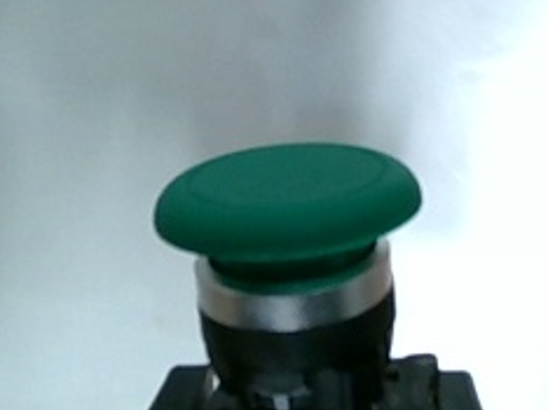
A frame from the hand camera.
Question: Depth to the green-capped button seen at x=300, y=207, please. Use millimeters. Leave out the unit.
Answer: 127

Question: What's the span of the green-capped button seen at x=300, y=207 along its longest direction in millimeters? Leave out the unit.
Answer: 38

